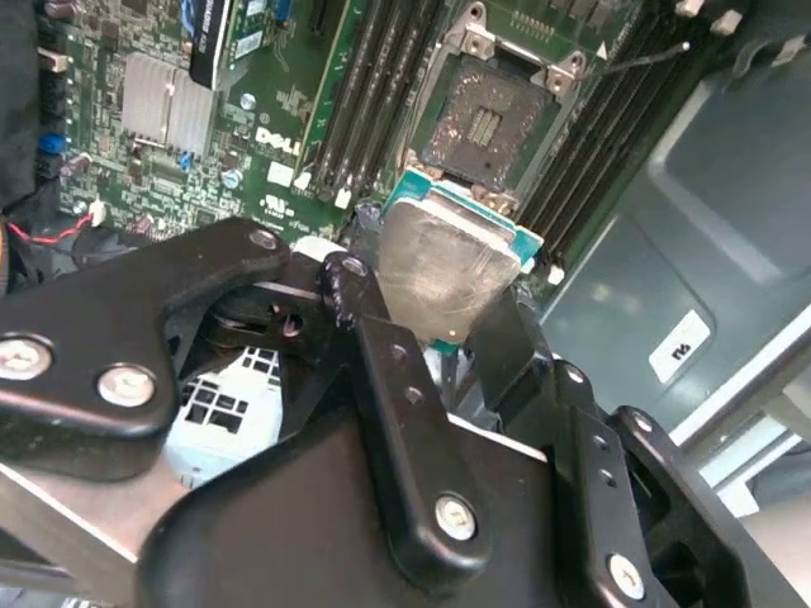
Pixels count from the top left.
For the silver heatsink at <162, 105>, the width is 1.8 inches.
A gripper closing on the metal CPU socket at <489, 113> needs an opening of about 1.8 inches.
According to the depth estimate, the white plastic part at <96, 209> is 11.7 inches from the camera.
